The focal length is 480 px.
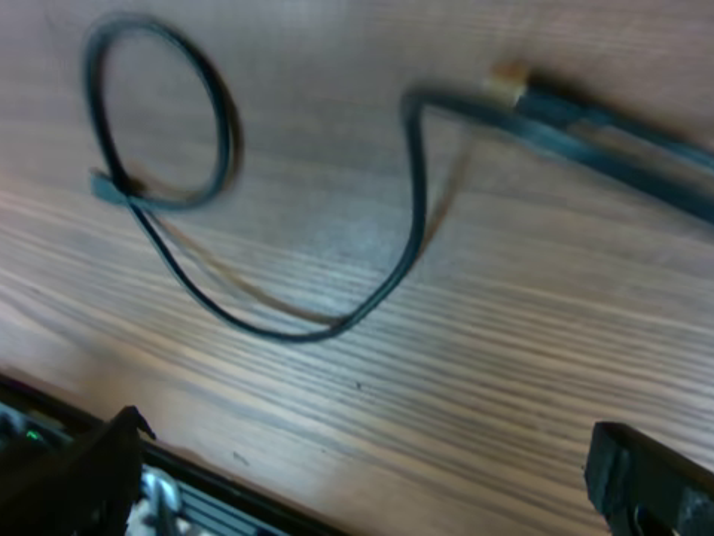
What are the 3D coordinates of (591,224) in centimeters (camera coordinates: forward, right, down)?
(17.2, 8.5, -1.6)

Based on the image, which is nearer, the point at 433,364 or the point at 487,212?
the point at 487,212

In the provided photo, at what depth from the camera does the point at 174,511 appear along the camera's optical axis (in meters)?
0.404

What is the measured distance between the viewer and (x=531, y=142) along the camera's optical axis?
6.65 inches

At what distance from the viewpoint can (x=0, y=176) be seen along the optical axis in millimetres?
333

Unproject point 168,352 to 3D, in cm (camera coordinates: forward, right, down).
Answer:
(33.9, -13.0, 5.9)

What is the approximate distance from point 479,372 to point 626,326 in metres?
0.069

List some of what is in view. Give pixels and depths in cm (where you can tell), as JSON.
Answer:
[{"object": "plug", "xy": [510, 85], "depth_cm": 16.4}, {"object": "cable", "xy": [366, 308]}]

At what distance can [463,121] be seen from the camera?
0.580 feet

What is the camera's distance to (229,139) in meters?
0.228

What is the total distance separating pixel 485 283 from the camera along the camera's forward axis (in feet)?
0.666

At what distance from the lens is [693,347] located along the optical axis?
176 mm

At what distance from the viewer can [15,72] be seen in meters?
0.277

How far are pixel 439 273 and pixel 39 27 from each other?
0.791 ft

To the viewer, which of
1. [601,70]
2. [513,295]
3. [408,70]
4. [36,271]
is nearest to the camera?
[601,70]

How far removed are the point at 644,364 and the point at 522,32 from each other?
5.28 inches

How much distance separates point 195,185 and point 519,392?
7.53 inches

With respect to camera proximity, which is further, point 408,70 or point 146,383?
point 146,383
